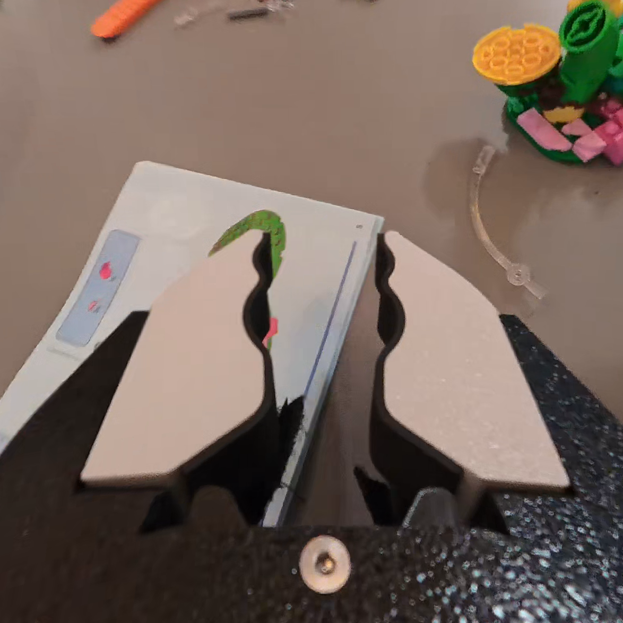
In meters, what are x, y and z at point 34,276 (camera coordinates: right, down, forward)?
(-0.133, -0.019, 0.208)

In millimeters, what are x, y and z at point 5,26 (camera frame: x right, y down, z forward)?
(-195, -184, 258)

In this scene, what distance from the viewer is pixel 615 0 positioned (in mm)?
133

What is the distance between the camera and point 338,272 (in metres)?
0.178

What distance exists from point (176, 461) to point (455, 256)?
0.138m

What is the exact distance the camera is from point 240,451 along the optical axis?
0.238ft

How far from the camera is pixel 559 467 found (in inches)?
2.61

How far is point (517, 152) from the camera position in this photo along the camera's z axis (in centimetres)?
17.6

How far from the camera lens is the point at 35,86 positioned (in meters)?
0.240

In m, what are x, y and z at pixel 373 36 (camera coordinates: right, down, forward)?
(0.032, -0.142, 0.204)

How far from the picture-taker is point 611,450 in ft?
0.224

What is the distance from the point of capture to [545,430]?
0.071 metres

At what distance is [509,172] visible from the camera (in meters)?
0.175
